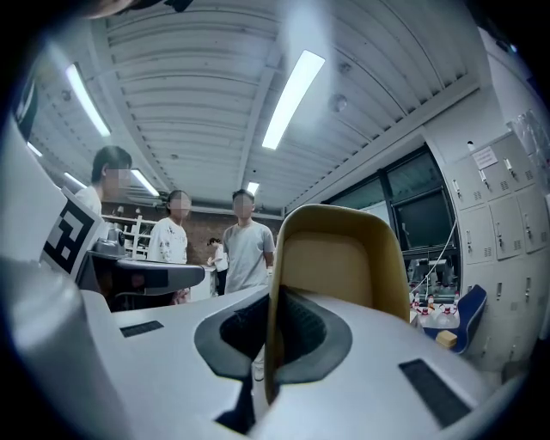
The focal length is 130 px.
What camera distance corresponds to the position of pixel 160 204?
4132 mm

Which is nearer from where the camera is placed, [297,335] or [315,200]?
[297,335]

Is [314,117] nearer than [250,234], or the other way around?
[250,234]

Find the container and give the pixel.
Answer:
(344,257)

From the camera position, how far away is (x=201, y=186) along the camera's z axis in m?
3.834

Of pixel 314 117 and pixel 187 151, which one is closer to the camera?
pixel 314 117

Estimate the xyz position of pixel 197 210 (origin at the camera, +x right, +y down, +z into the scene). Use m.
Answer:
(-3.099, -0.401, 4.576)

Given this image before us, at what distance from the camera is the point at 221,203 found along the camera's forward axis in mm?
5038

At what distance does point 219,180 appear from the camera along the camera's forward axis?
11.671 ft

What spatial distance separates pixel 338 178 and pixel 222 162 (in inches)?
113.67

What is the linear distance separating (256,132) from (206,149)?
119.9 centimetres

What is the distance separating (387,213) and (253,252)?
2.688 metres

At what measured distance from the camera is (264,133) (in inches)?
82.13

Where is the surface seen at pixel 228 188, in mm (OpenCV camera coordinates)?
(-1610, -1074, 4055)

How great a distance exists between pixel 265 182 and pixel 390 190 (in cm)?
319.5

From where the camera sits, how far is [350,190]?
322.3 cm

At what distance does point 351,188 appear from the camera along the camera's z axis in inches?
124.44

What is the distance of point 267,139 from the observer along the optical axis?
174.6 cm
